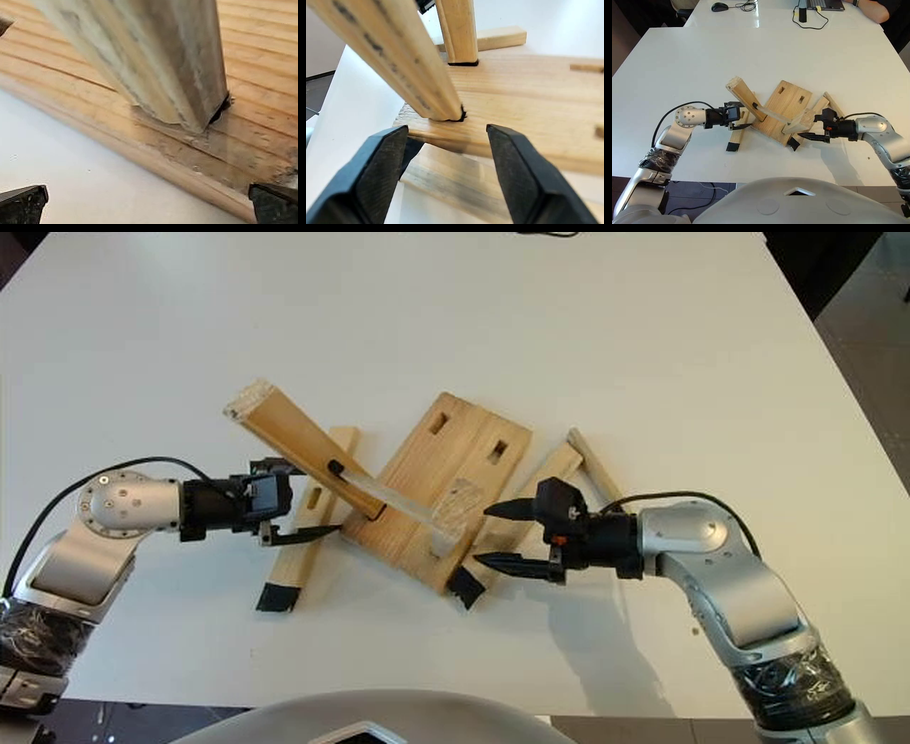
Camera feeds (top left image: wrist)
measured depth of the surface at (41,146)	15.5cm
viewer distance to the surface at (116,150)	13.9cm
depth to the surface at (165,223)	12.1cm
